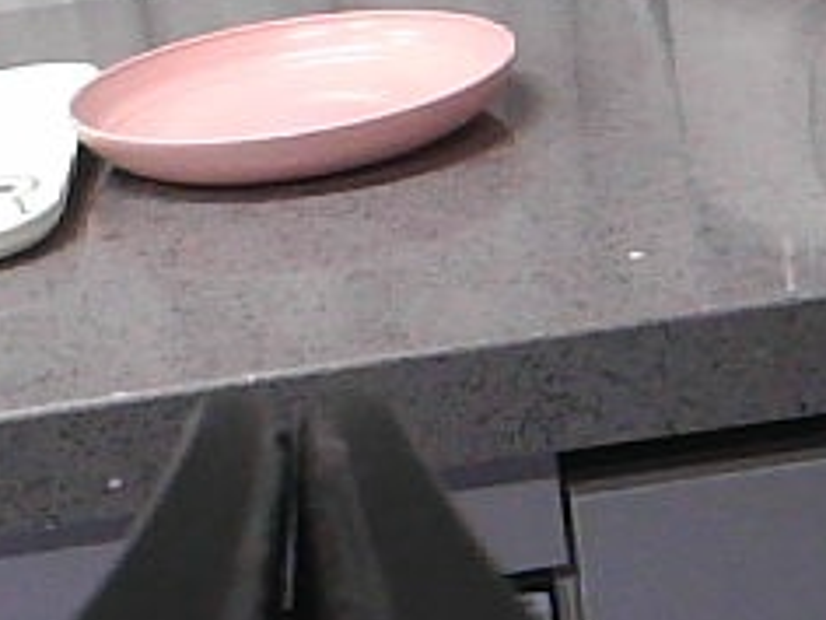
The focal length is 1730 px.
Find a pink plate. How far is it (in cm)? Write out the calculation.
Position in the image: (309, 92)
Opposite edges: (78, 129), (507, 68)
Size in pixels = sqrt((507 - 78)**2 + (129 - 68)**2) = 433 px
Actual size ~ 19.0 cm
Depth = focal length * actual size / size in pixels = 1730 * 19.0 / 433 = 75.9 cm
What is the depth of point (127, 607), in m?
0.087
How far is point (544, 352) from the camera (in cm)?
52.1
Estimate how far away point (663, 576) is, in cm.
55.5
